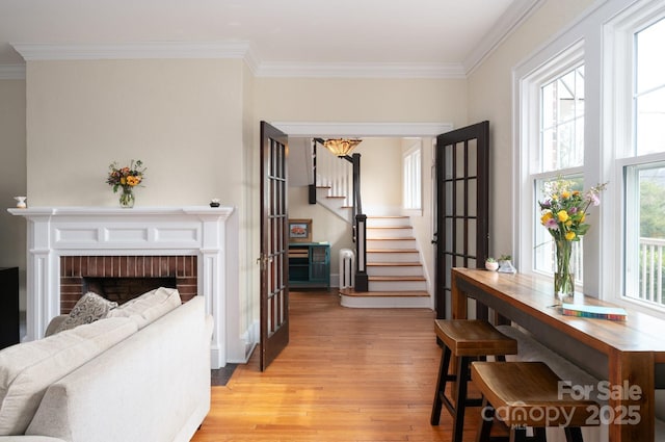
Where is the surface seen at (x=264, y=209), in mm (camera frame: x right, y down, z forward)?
(-579, -97, 3748)

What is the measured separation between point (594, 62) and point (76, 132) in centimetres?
408

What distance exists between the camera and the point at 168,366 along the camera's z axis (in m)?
2.05

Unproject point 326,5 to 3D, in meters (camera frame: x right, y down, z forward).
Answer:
(-0.04, -1.56, 3.19)

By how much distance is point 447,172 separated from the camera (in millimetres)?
4512

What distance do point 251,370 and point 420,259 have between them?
3853 millimetres

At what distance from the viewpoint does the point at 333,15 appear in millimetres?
3340

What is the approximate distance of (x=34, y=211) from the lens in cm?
374

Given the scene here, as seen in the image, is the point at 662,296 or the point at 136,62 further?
the point at 136,62

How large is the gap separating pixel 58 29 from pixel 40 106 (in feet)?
2.53

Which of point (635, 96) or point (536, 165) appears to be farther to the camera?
point (536, 165)

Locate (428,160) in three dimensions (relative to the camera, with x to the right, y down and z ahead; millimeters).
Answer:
(1380, -865, 6328)

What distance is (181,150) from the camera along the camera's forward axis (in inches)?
157

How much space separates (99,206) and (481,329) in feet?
11.1

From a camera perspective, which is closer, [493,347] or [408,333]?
[493,347]

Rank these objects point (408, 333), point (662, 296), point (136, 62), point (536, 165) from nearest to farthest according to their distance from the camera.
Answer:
point (662, 296)
point (536, 165)
point (136, 62)
point (408, 333)

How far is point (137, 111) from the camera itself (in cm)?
400

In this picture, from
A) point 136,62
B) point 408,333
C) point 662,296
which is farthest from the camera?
point 408,333

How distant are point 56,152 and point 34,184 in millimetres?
352

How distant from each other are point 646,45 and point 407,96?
2503 millimetres

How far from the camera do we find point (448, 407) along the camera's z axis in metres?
2.60

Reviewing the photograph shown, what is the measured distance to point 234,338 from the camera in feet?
12.9

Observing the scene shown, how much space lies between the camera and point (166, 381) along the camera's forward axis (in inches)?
79.6
